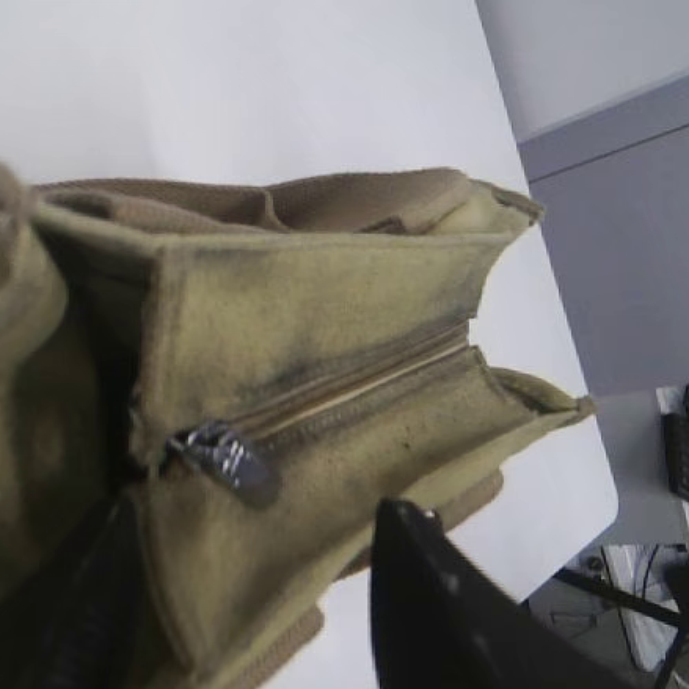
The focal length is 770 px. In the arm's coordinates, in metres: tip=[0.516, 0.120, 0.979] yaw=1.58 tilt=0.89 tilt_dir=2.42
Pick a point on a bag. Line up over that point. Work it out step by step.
Bag: pixel (242, 357)
Where the gripper would land: (204, 553)
Gap right in the image ≈ 0.004 m
Gap up in the image ≈ 0.035 m
Image right, in the arm's axes = (cos(yaw), sin(yaw)) = (cos(1.58), sin(1.58)) = (-0.009, 1.000)
Image up, in the arm's axes = (-sin(yaw), cos(yaw)) = (-1.000, -0.009)
Move = gap right × image right + gap up × image up = 0.004 × (-0.009, 1.000) + 0.035 × (-1.000, -0.009) = (-0.035, 0.004) m
Goal = tip + move = (0.516, 0.120) + (-0.035, 0.004) = (0.481, 0.124) m
Distance to move = √((-0.035)² + 0.004²) = 0.035 m
Lined up already (within 0.02 m)? 0.035 ≥ 0.02, so no
